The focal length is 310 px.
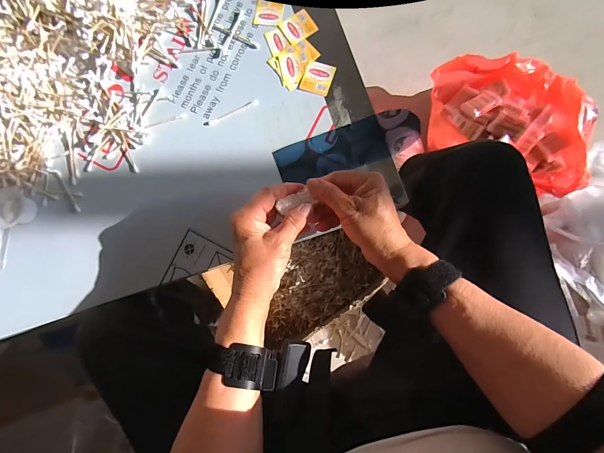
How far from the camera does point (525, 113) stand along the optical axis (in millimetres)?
744

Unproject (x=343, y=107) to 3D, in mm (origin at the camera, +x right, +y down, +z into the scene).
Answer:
(56, -161, 417)

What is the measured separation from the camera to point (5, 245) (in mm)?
432

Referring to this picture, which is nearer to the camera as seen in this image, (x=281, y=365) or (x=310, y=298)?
(x=281, y=365)

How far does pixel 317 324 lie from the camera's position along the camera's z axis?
0.757 m

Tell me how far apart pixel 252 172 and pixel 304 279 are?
1.306ft

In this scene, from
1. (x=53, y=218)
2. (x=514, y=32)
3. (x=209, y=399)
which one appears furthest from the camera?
(x=514, y=32)

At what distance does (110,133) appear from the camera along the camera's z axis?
0.432 meters

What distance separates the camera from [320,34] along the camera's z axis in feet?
1.420

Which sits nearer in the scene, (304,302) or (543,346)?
(543,346)

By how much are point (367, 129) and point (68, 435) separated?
99.8 cm

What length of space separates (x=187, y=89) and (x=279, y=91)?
134mm

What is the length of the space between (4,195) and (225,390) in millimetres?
417

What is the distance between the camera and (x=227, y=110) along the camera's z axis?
431mm

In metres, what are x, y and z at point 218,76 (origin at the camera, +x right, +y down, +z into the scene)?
(-0.119, -0.213, 0.438)

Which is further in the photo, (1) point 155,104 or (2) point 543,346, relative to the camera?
(1) point 155,104

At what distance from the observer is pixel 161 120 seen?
43.5 cm

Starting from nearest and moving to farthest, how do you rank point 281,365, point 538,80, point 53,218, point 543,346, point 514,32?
point 543,346 < point 281,365 < point 53,218 < point 538,80 < point 514,32

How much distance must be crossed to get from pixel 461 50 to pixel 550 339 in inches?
37.53

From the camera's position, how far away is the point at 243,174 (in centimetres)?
42.4

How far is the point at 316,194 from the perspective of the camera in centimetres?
32.4

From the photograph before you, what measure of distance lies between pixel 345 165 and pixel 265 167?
107mm

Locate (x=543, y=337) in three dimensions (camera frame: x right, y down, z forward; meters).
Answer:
(0.176, 0.081, 0.228)
